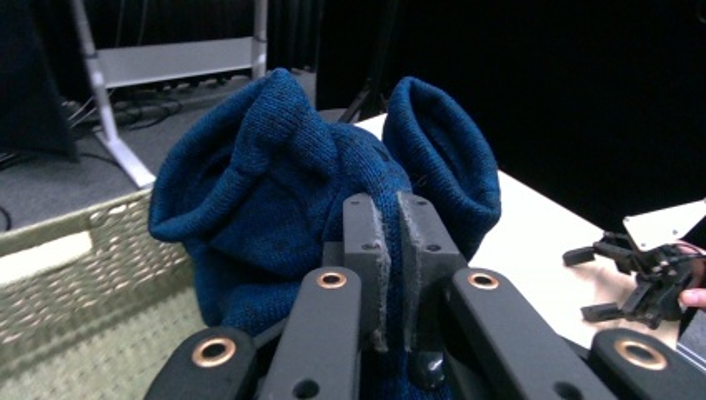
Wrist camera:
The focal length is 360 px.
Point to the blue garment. 273,200
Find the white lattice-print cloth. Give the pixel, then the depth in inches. Not in this picture.
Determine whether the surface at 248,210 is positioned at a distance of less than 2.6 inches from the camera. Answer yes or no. No.
